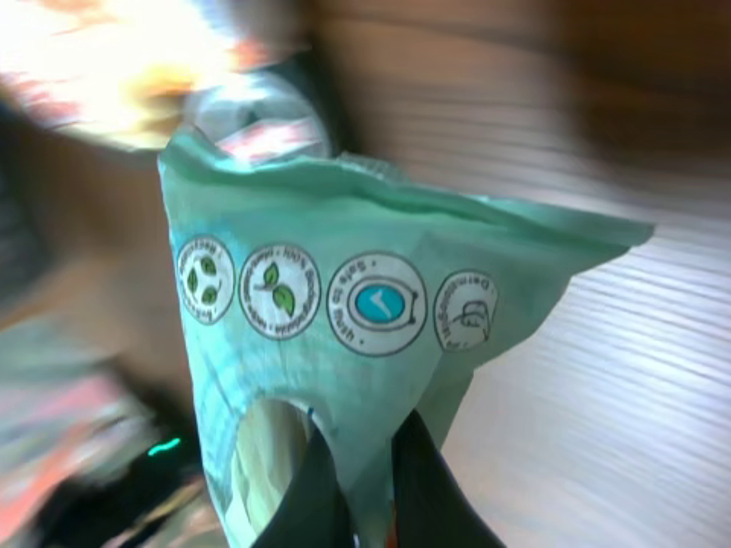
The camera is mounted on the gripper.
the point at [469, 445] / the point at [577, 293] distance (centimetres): 11
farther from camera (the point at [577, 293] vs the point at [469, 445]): point at [469, 445]
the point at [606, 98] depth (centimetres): 13
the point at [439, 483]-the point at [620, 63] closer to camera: point at [439, 483]
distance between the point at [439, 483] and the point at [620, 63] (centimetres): 11
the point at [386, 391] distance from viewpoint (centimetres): 8
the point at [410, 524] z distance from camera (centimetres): 6
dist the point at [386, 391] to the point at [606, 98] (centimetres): 10
